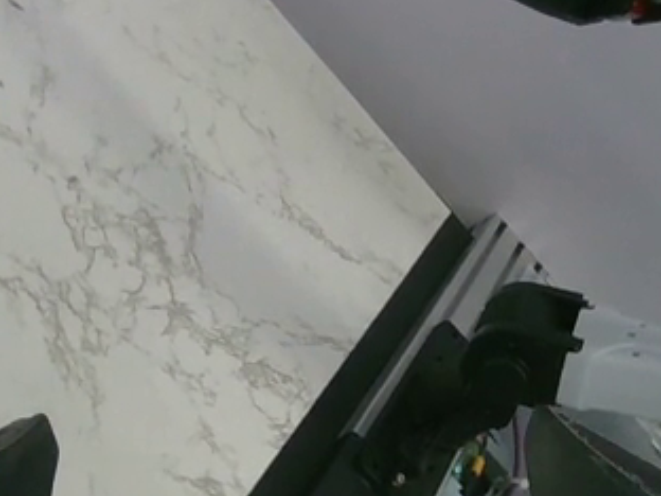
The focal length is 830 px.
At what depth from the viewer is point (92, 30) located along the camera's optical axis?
647mm

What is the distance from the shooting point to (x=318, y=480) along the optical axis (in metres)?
0.57

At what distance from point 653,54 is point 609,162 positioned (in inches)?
4.38

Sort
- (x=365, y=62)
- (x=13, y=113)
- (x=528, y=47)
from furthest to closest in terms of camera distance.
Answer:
(x=365, y=62)
(x=528, y=47)
(x=13, y=113)

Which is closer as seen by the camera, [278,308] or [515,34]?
[278,308]

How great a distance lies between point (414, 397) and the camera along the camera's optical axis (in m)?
0.65

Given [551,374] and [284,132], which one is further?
[284,132]

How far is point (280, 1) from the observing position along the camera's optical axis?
881mm

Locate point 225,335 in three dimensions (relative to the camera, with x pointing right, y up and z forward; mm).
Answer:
(-74, -62, 579)

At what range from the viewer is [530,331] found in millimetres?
561

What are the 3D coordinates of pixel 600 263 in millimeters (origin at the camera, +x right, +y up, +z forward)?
(288, -18, 901)

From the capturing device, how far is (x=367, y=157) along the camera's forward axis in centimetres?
80.7

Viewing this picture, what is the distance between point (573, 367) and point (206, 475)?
25.2cm

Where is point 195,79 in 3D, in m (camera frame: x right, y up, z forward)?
(-0.112, 0.138, 0.699)

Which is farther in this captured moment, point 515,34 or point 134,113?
point 515,34

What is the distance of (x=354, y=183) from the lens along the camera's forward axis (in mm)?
773

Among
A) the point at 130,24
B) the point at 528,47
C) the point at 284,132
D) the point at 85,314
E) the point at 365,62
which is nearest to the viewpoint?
the point at 85,314

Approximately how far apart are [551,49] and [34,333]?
21.78 inches

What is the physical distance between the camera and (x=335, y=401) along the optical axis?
2.033ft

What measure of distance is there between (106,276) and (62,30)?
20.7cm

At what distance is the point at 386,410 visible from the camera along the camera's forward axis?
0.64 meters

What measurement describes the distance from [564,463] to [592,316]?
47.1cm

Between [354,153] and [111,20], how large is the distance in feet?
0.83
